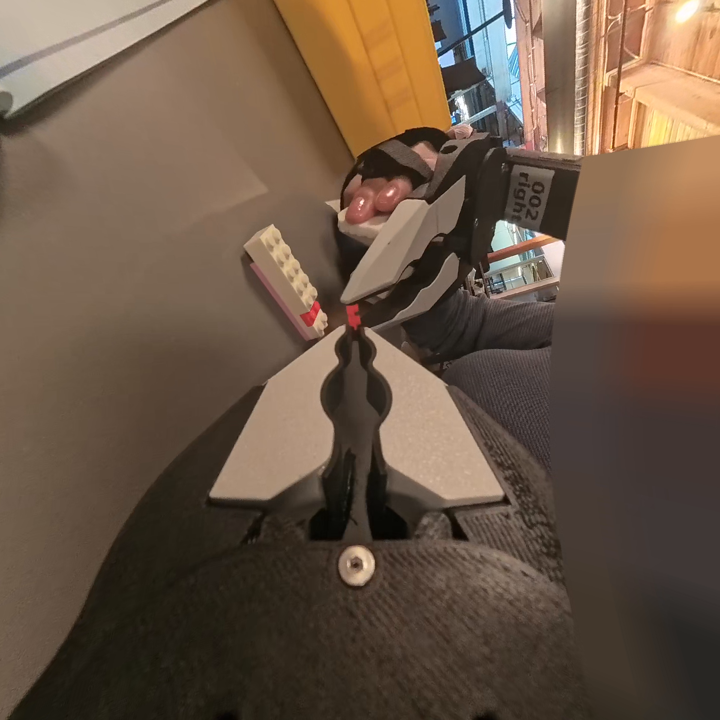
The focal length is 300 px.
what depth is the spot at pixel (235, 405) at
Estimated at 8.9 cm.

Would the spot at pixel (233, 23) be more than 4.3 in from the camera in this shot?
yep

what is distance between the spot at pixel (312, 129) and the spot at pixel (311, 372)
About 23.7 cm.

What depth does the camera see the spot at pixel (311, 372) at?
That's 10.1 cm.

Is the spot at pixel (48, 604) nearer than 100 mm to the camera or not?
yep

